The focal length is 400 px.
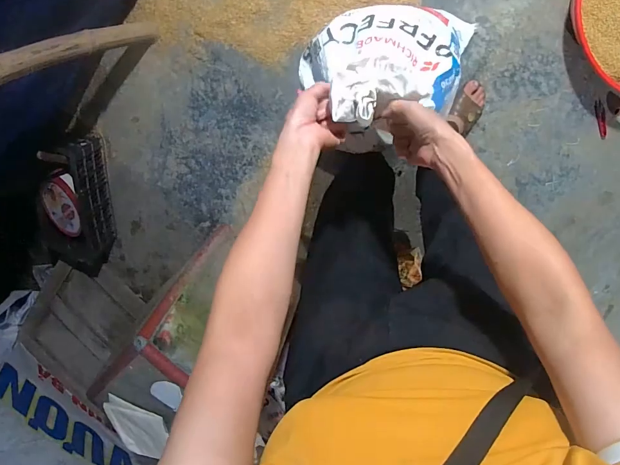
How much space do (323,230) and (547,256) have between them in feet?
1.546

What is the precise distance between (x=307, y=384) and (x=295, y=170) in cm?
24.7

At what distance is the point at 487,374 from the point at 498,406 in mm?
61

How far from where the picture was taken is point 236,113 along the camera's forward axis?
115.2cm

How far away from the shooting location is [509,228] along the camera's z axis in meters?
0.333

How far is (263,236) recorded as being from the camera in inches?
15.19

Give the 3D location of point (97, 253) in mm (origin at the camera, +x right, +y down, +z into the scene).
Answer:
(-891, 98, 1459)

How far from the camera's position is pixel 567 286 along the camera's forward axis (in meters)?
0.280

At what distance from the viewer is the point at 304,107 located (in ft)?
1.535

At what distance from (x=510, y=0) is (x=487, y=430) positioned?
3.413ft

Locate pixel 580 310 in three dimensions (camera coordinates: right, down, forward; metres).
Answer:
(0.215, 0.069, 0.263)

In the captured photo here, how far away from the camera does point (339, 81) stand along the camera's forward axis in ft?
1.504

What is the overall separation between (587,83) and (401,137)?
82.8 centimetres

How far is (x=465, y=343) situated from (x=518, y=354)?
0.195 ft

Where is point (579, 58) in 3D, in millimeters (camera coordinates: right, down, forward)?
(741, -499, 845)

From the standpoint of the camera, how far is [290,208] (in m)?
0.413

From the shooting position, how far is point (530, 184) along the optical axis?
3.506 feet

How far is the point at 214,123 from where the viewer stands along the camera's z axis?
1.191 m
